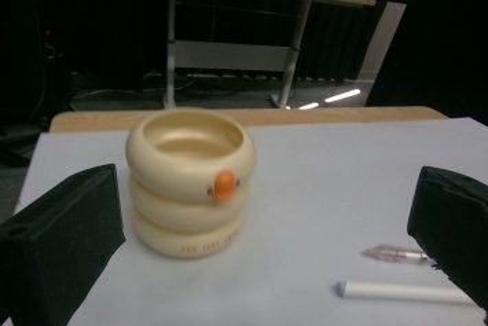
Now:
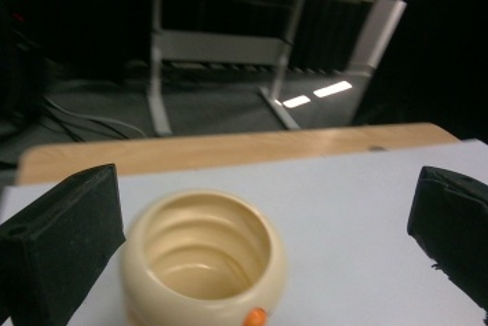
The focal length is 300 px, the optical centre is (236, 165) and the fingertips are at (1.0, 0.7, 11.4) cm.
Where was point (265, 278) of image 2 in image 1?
[236, 154]
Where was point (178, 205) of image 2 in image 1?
[171, 123]
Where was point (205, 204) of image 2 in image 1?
[193, 125]
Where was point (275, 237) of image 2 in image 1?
[247, 134]
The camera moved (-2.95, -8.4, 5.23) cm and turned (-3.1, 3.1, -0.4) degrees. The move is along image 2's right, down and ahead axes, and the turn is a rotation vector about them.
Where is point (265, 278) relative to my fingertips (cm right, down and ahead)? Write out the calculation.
Same point in image 1: (236, 154)
Lens distortion: small
Corrected for the turn = (236, 154) rotated by (3.1, -3.1, 0.4) degrees = (220, 138)
Disparity in y = 138 − 278 = -140 px
Pixels from centre = 138 − 165 = -27 px
Depth = (focal length × move down − pixels from centre × move ahead) / disparity = (300 × (-8.4) − (-27) × 5.23) / (-140) = (-2520 − (-141.21)) / (-140) = -2378.79 / (-140) = 17.0 cm
Right of the camera = (x − centre x) × depth / focal length = (265 − 236) × 17.0 / 300 = 1.6 cm
Down from the camera = (y − centre y) × depth / focal length = (278 − 165) × 17.0 / 300 = 6.4 cm
From the fingertips = (right, down, depth) − fingertips = (1.6, 6.4, 17.0) − (1.0, 0.7, 11.4) = (0.6, 5.7, 5.6) cm
Is that point where the fingertips would close? no
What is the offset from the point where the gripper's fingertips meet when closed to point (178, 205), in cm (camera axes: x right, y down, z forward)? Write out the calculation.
Same point in image 1: (171, 123)
Lens distortion: small
Corrected for the turn = (171, 123) rotated by (3.1, -3.1, 0.4) degrees = (153, 105)
Disparity in y = 105 − 205 = -100 px
Pixels from centre = 105 − 165 = -60 px
Depth = (focal length × move down − pixels from centre × move ahead) / disparity = (300 × (-8.4) − (-60) × 5.23) / (-100) = (-2520 − (-313.8)) / (-100) = -2206.2 / (-100) = 22.1 cm
Right of the camera = (x − centre x) × depth / focal length = (178 − 236) × 22.1 / 300 = -4.3 cm
Down from the camera = (y − centre y) × depth / focal length = (205 − 165) × 22.1 / 300 = 2.9 cm
From the fingertips = (right, down, depth) − fingertips = (-4.3, 2.9, 22.1) − (1.0, 0.7, 11.4) = (-5.3, 2.2, 10.7) cm
Is that point where the fingertips would close? no
